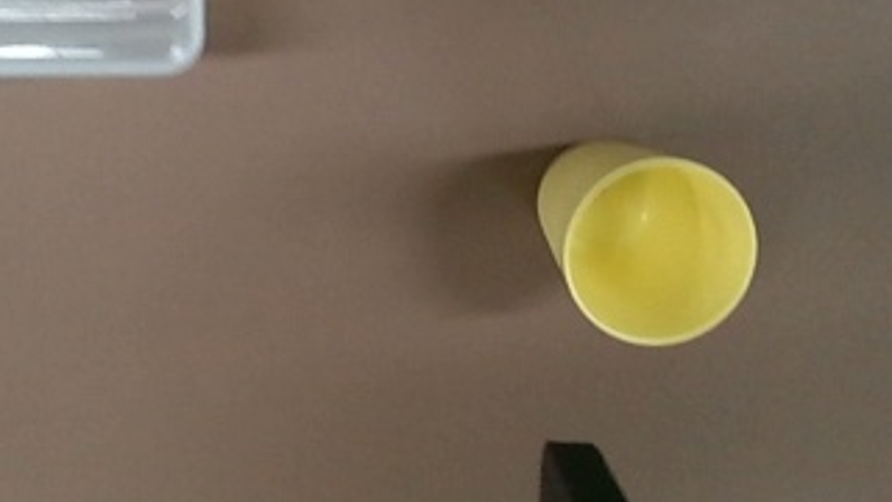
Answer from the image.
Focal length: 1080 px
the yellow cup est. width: 3.3 inches
